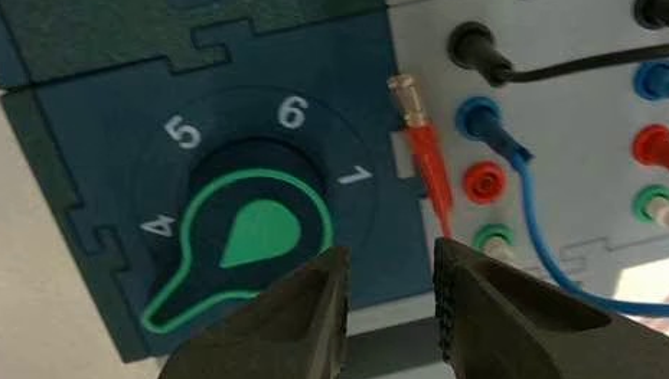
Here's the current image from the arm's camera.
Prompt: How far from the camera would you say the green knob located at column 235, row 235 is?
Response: 6.8 inches.

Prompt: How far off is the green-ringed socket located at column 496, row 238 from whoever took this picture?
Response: 8.0 inches.

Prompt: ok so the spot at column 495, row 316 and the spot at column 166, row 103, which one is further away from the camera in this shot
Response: The spot at column 166, row 103.

